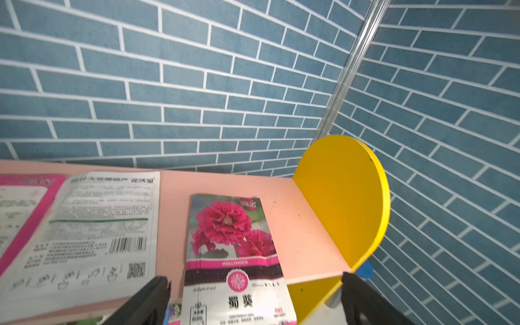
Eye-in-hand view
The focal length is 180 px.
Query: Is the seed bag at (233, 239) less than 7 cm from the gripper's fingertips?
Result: Nope.
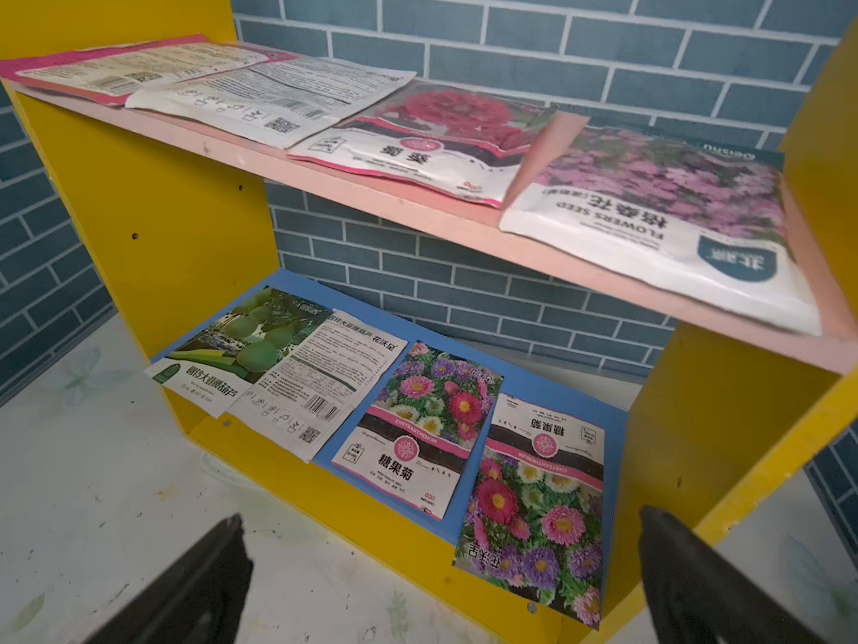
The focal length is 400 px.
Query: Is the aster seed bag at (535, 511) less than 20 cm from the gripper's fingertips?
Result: Nope.
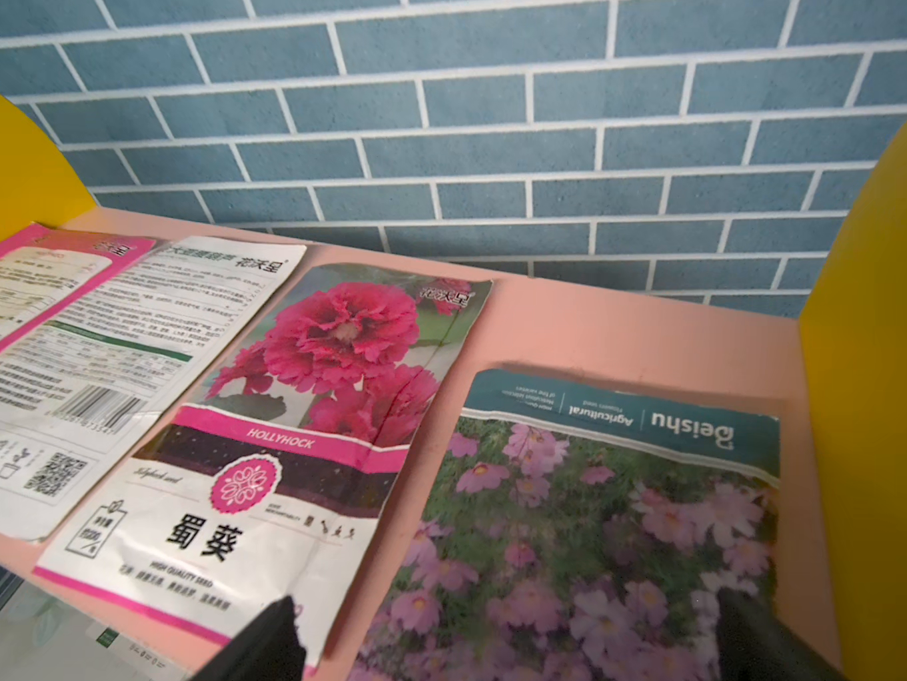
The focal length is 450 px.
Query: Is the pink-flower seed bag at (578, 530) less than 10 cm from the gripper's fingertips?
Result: Yep.
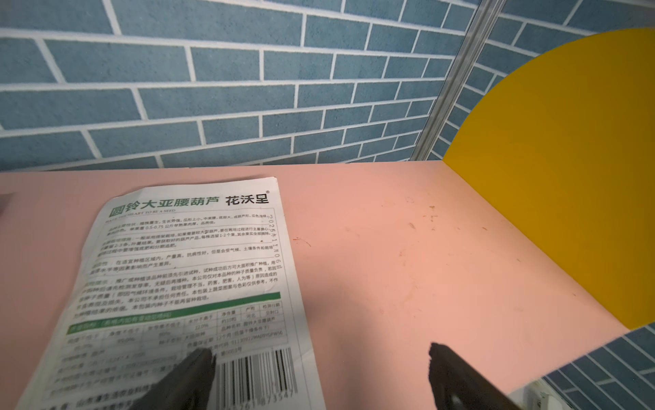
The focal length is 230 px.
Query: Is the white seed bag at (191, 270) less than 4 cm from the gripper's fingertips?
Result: Nope.
